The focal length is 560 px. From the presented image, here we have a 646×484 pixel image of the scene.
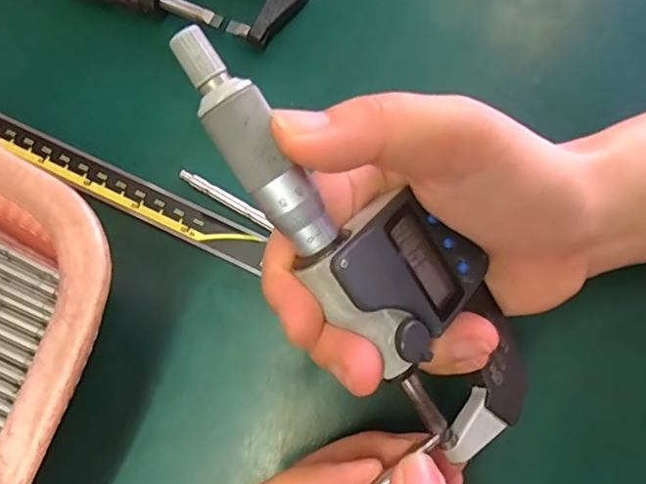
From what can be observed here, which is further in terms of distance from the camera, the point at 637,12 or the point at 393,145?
the point at 637,12

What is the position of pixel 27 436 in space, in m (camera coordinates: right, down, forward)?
(-0.086, 0.057, 0.162)

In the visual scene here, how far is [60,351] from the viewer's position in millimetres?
167

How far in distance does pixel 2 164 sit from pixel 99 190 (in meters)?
0.071

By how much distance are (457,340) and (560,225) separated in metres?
0.045

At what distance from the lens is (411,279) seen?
0.537ft

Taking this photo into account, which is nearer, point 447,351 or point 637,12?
point 447,351

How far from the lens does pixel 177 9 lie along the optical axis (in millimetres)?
267

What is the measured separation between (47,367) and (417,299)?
0.368 feet

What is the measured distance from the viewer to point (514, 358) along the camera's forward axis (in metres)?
0.200

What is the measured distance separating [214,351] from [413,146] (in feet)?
0.439

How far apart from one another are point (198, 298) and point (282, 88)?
11.3cm

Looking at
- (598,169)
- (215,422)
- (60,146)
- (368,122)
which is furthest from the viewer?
(60,146)

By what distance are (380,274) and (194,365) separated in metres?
0.116

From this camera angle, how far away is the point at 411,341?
0.161 m

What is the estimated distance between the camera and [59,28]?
0.279 m

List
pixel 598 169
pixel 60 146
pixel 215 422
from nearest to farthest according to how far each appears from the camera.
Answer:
pixel 598 169, pixel 215 422, pixel 60 146

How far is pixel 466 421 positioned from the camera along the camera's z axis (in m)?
0.187

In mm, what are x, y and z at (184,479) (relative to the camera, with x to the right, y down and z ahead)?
(-57, 98, 230)

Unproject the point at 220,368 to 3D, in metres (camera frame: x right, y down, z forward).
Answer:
(-0.043, 0.053, 0.236)

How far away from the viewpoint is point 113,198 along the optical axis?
0.823 ft

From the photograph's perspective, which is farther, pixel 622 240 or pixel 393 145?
pixel 622 240

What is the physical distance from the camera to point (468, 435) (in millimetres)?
184
